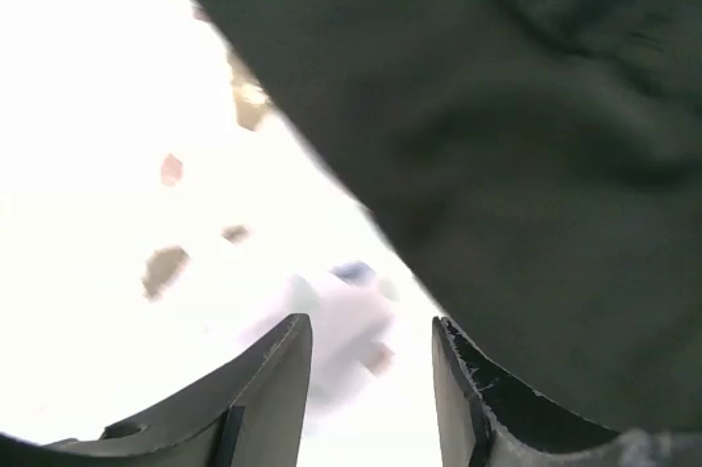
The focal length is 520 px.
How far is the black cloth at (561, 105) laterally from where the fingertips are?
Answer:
61 mm right.
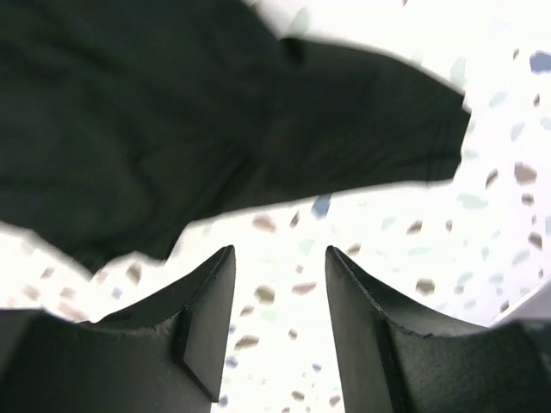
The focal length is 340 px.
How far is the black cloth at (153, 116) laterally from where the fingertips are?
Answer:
77 mm left.
